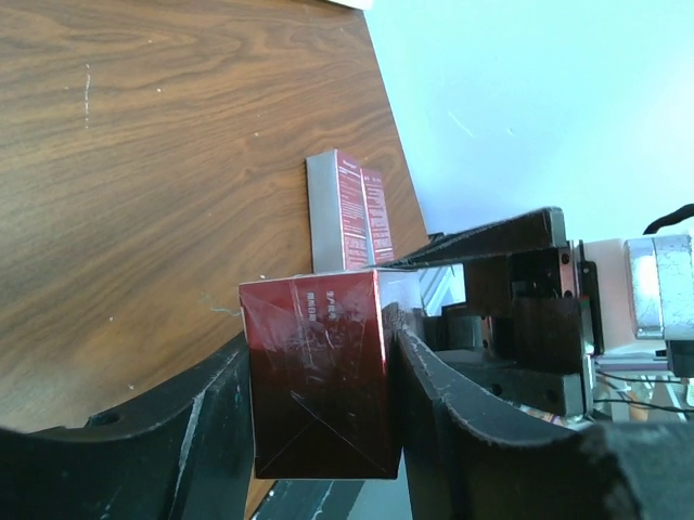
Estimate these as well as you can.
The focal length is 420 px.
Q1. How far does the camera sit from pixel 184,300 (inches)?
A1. 12.6 in

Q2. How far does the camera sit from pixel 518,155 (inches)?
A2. 28.4 in

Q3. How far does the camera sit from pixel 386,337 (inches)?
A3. 4.8 in

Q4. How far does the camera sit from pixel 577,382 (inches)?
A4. 8.1 in

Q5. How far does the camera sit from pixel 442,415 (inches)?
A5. 2.9 in

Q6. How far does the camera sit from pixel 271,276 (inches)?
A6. 16.0 in

